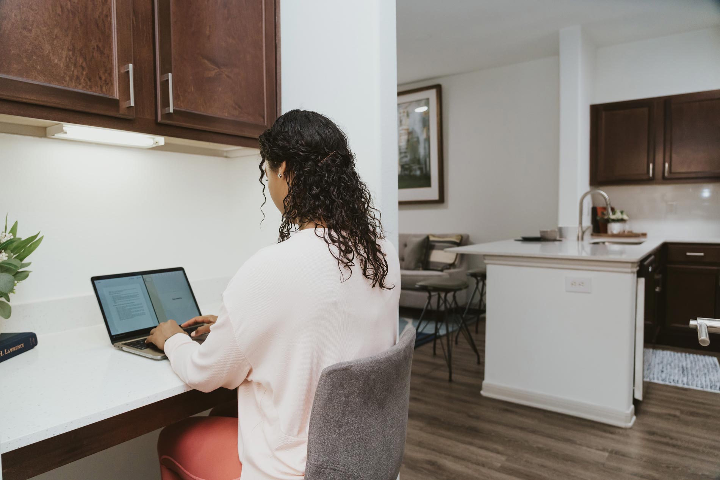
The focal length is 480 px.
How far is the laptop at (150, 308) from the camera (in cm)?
147.4
